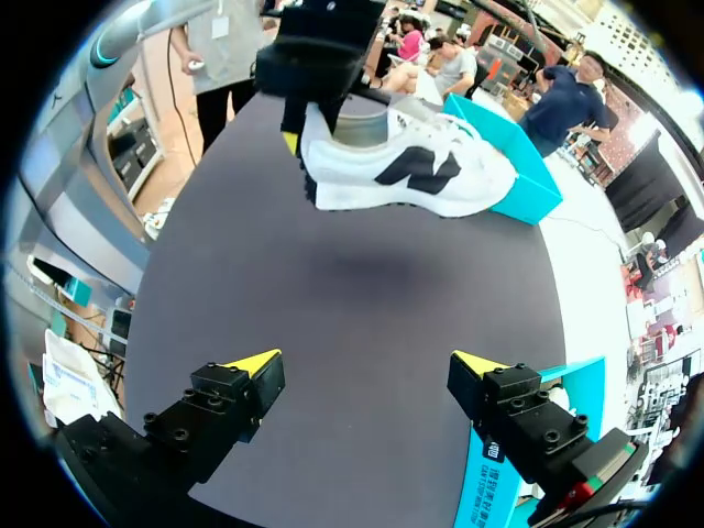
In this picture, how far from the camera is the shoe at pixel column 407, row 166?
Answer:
22.4 cm.
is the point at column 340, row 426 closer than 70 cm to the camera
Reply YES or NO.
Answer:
YES.
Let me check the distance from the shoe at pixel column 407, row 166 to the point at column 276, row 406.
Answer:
35.8 cm.
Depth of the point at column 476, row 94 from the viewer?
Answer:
321.9 cm.
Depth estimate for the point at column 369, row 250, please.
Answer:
40.9 cm.
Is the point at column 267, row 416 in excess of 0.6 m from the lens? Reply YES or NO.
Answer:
NO.
